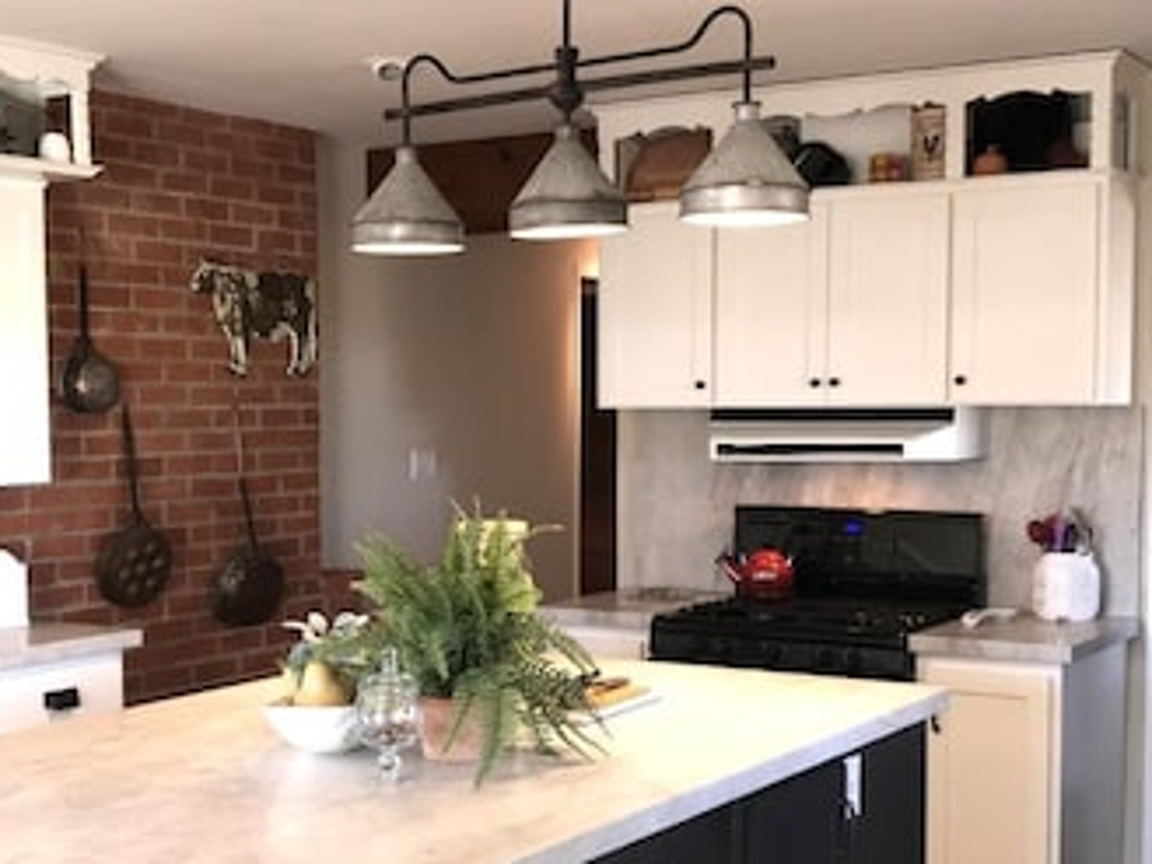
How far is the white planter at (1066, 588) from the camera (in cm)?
487.1
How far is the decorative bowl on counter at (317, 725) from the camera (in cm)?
290.4
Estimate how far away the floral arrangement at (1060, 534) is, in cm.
493.8
